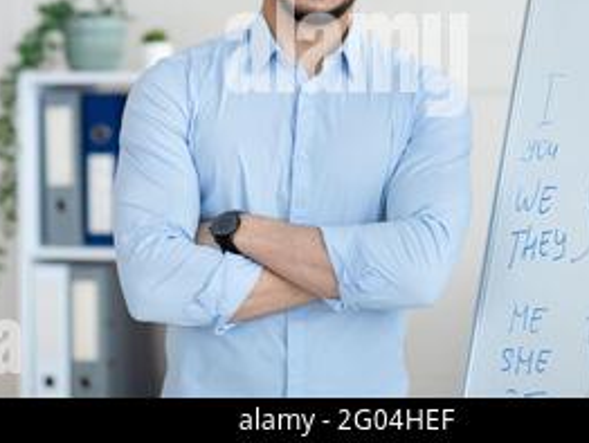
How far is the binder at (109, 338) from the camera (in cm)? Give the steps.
Endpoints: (111, 262), (111, 397)
Actual span: about 35.4 cm
Apparent span = 397 - 262 = 135 px
Focal length: about 1250 px
Depth = focal length * actual span / apparent span = 1250 * 35.4 / 135 = 327.8 cm
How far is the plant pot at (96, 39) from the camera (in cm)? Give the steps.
Endpoints: (64, 42), (128, 42)
Actual span: about 17.2 cm
Apparent span = 128 - 64 = 64 px
Depth = focal length * actual span / apparent span = 1250 * 17.2 / 64 = 335.9 cm
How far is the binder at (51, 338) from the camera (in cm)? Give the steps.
Endpoints: (50, 263), (51, 396)
Actual span: about 35.0 cm
Apparent span = sqrt((51 - 50)^2 + (396 - 263)^2) = 133 px
Depth = focal length * actual span / apparent span = 1250 * 35.0 / 133 = 328.9 cm
